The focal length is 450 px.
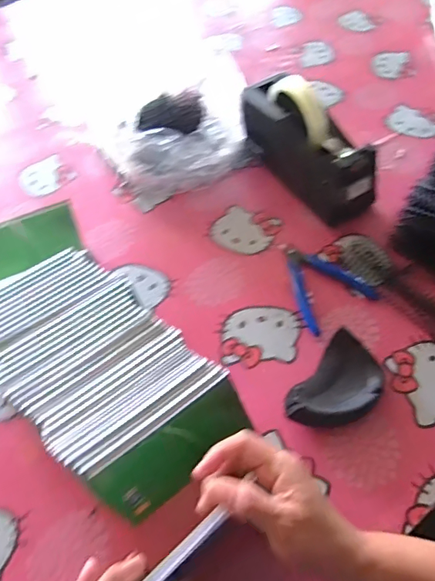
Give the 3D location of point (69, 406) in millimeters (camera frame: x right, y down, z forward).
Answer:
(-123, 96, 392)

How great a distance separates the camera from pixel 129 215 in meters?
0.593

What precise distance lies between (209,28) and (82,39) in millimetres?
261

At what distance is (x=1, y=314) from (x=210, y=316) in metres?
0.206

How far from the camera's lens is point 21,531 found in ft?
1.353

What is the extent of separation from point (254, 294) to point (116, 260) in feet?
0.559

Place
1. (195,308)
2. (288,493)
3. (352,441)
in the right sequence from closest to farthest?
1. (288,493)
2. (352,441)
3. (195,308)

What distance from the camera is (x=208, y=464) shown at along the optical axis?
0.337 m

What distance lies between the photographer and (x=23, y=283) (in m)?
0.467

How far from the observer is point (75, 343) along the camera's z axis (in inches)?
16.86

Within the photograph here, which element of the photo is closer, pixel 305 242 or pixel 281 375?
pixel 281 375

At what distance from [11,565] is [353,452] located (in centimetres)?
30.5

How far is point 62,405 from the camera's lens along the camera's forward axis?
393 millimetres

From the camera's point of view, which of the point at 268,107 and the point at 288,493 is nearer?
the point at 288,493

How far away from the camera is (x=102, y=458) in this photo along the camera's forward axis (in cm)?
36.5

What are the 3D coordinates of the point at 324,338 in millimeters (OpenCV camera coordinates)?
(113, 49, 472)

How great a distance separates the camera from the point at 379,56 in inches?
28.34

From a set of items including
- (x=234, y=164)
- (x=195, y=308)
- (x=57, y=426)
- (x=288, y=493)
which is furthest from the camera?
(x=234, y=164)

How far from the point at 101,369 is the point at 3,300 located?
13.0 cm

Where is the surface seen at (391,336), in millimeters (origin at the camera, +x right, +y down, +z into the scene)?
(181, 47, 461)

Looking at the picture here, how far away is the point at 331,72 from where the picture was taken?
72.6 cm

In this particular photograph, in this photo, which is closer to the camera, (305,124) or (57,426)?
(57,426)

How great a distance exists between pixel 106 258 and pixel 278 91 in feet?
0.958
